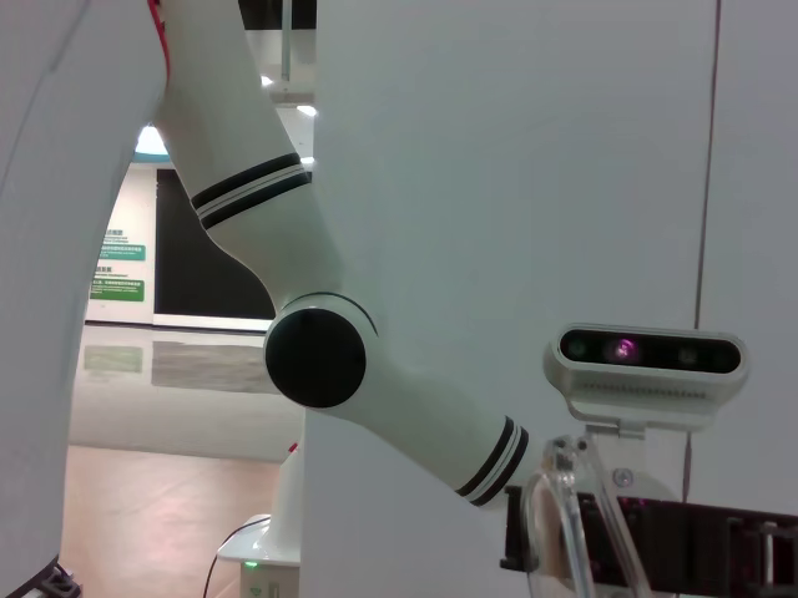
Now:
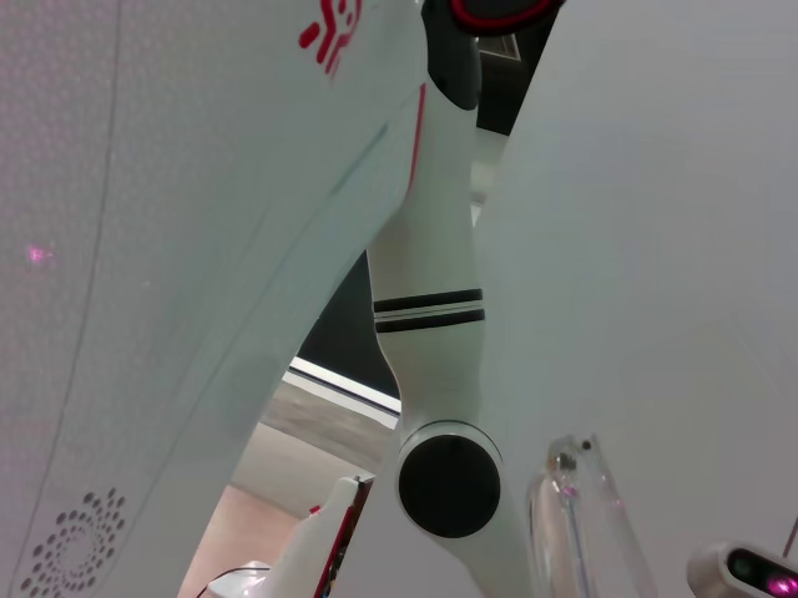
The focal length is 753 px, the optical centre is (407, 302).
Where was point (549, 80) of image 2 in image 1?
out of view
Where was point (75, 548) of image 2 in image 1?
out of view
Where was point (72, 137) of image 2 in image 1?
out of view
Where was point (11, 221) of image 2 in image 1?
out of view
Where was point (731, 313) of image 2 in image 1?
[580, 108]
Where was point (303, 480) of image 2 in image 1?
[281, 428]
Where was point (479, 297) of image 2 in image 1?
[296, 161]
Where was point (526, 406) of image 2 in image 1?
[421, 267]
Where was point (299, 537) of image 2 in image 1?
[286, 477]
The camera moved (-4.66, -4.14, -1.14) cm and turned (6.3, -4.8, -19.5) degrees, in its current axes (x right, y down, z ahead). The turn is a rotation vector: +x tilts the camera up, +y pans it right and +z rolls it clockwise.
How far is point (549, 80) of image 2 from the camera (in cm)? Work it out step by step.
In image 1: out of view, so can't triangulate
Estimated depth ≈ 79.9 cm
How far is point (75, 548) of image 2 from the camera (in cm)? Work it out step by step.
In image 1: out of view, so can't triangulate
Estimated depth ≈ 22.4 cm
